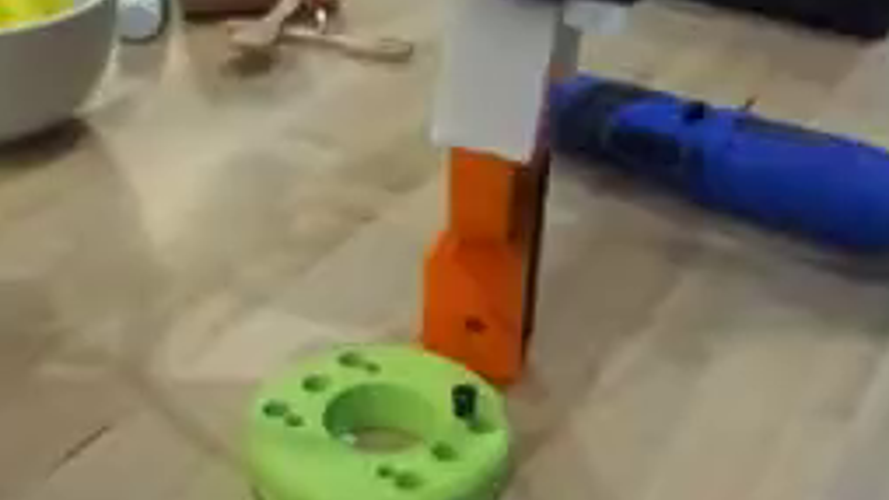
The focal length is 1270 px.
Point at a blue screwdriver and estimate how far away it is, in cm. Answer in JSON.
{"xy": [827, 187], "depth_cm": 54.2}
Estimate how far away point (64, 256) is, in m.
0.54
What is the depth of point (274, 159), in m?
0.62
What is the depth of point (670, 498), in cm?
42.8
